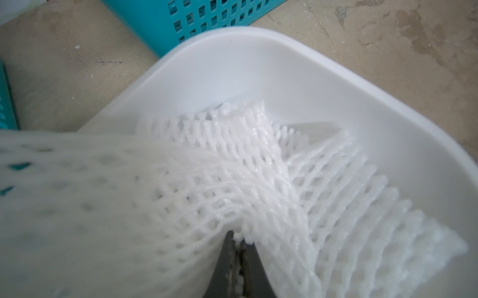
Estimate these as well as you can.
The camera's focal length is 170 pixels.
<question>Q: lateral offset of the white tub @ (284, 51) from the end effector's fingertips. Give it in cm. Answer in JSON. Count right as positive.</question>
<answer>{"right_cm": 2.5}</answer>
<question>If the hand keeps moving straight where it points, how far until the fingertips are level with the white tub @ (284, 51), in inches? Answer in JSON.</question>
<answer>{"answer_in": 1.6}</answer>
